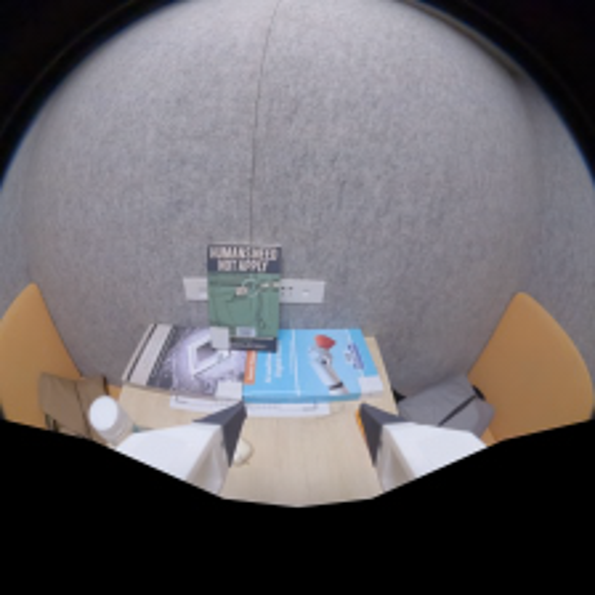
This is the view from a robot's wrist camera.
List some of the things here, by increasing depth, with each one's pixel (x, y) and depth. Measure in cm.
white paper: [197, 405]; 35.7 cm
white paper: [227, 389]; 37.2 cm
white paper: [370, 386]; 39.6 cm
gray book: [173, 359]; 41.2 cm
green book: [243, 282]; 41.9 cm
blue robotics book: [306, 365]; 43.7 cm
white paper: [219, 336]; 44.4 cm
white power outlet: [293, 290]; 47.3 cm
gray bag: [452, 402]; 49.5 cm

